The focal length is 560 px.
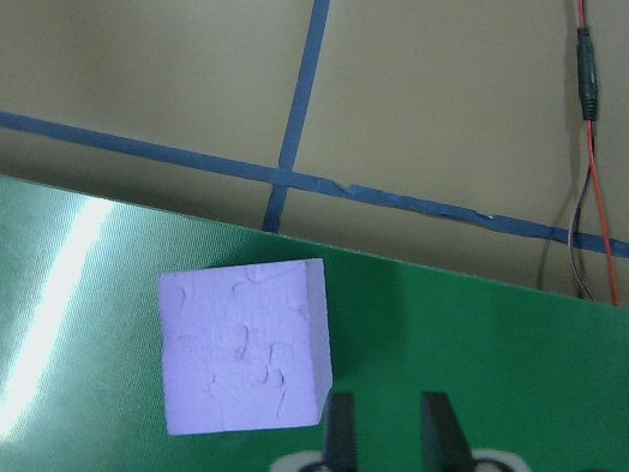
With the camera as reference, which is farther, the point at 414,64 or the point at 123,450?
the point at 414,64

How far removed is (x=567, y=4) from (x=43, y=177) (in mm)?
346

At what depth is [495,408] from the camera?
260 millimetres

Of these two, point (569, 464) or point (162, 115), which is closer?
point (569, 464)

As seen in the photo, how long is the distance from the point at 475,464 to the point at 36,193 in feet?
0.810

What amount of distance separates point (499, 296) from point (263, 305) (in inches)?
4.62

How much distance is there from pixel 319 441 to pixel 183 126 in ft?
0.671

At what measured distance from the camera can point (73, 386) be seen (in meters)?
0.273

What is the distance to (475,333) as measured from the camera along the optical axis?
0.862 ft

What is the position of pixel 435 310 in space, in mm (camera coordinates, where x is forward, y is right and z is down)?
(265, 58, 36)

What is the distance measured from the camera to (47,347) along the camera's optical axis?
0.902 feet

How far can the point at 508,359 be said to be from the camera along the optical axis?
0.261 meters

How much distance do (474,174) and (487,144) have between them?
0.068 feet

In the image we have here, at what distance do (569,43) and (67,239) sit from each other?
12.25 inches

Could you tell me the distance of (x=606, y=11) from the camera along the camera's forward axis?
337 mm

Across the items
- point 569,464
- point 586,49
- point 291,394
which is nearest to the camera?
point 291,394

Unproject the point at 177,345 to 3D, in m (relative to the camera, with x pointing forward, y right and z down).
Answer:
(0.222, -0.054, 0.043)

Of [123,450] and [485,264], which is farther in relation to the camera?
[485,264]

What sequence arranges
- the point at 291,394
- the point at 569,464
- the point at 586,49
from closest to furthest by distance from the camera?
the point at 291,394 → the point at 569,464 → the point at 586,49

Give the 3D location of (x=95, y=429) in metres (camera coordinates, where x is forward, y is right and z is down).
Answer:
(0.270, -0.103, 0.091)

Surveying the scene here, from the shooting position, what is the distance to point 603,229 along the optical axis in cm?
32.7

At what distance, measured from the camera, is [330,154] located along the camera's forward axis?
0.342m

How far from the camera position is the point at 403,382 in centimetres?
26.4
